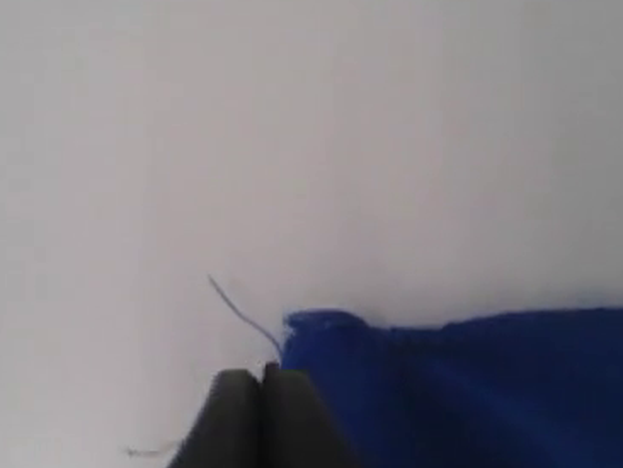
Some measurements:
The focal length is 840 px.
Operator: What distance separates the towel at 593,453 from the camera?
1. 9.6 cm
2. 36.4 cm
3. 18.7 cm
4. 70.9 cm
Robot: 3. 18.7 cm
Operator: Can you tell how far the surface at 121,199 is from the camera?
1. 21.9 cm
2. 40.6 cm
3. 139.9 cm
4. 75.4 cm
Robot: 1. 21.9 cm
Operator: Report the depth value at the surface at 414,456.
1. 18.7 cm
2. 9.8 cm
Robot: 1. 18.7 cm
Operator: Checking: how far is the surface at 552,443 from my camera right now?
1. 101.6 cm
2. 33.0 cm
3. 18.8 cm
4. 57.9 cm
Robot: 3. 18.8 cm
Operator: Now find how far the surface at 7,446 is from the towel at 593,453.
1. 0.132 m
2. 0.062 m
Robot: 1. 0.132 m
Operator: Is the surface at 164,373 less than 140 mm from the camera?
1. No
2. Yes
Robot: 1. No
